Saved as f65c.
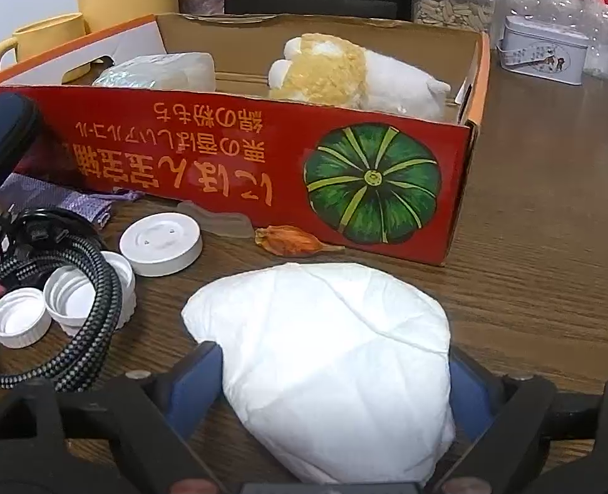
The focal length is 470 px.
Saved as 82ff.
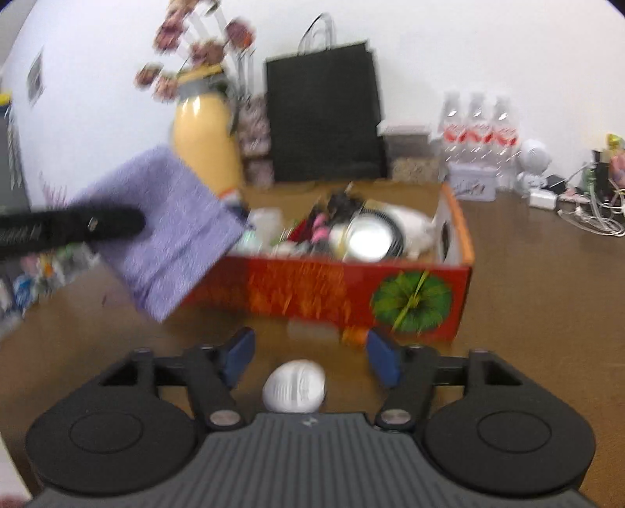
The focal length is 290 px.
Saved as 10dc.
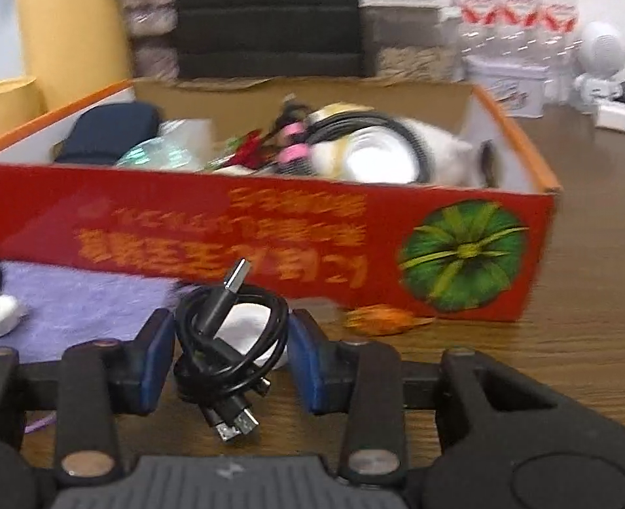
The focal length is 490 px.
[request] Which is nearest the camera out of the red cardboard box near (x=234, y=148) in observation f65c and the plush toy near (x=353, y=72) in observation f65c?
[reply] the red cardboard box
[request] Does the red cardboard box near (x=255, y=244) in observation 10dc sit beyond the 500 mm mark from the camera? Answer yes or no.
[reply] no
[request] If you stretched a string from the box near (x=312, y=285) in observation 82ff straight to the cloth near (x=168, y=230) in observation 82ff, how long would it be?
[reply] about 110 mm
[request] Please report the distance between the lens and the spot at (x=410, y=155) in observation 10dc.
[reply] about 275 mm
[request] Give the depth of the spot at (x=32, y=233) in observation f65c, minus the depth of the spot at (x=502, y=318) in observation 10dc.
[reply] -53 mm
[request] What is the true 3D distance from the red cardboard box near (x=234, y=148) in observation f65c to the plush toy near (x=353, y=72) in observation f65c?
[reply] about 119 mm
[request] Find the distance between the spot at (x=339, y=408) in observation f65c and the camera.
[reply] about 116 mm
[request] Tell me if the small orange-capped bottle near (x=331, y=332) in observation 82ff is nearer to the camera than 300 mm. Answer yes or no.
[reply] yes
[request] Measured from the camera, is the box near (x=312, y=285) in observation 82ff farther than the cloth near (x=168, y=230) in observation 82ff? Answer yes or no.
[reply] yes
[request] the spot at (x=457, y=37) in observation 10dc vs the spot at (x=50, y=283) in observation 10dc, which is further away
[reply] the spot at (x=457, y=37) in observation 10dc
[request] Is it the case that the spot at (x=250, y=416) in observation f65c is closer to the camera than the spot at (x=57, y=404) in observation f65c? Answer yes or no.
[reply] no
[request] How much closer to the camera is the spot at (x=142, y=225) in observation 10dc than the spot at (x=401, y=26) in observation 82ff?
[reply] 252 mm
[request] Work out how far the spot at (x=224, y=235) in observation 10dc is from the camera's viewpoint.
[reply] about 228 mm
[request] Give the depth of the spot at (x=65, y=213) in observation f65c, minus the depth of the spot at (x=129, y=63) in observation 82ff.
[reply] -555 mm
